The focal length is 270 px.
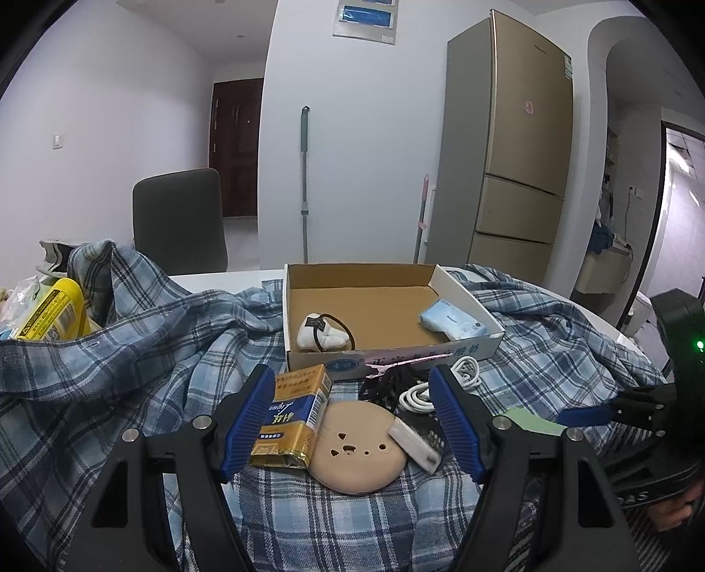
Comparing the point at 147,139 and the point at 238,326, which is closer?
the point at 238,326

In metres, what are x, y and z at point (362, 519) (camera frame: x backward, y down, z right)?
(-0.133, 0.146, 0.007)

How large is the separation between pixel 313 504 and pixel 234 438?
12.0 cm

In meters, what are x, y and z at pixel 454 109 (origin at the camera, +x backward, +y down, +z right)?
(-1.051, -0.945, 0.513)

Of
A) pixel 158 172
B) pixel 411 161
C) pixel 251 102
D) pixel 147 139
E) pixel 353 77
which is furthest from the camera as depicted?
pixel 251 102

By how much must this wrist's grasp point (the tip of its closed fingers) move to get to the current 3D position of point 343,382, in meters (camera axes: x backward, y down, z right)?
(-0.121, 0.047, -0.008)

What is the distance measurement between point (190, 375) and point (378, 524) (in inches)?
7.77

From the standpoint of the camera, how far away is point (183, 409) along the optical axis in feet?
0.58

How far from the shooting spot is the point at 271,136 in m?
1.13

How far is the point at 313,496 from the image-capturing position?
0.482ft

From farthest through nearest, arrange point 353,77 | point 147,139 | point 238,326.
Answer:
point 147,139 → point 353,77 → point 238,326

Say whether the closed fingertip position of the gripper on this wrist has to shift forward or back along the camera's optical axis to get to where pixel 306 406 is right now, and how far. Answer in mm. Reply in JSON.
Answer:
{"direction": "forward", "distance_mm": 44}

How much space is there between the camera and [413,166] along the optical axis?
131.0 centimetres

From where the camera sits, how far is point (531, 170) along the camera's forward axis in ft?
2.89

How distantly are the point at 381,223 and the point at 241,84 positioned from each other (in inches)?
133.04

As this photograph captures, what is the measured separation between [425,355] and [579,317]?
308mm

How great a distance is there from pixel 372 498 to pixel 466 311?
27.5 cm

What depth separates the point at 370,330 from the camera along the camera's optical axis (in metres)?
0.33

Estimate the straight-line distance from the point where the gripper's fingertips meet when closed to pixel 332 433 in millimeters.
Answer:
86

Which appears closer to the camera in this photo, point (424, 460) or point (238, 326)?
point (424, 460)

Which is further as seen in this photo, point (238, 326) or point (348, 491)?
point (238, 326)

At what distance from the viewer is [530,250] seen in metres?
1.08

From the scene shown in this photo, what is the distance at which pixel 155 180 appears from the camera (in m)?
0.68

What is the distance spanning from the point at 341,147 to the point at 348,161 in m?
0.08

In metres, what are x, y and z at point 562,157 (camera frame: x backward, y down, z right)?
(-0.851, -0.657, 0.990)

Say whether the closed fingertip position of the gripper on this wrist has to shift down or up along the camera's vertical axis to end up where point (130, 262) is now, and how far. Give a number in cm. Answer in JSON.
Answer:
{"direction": "up", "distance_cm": 6.9}

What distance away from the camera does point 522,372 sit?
10.47 inches
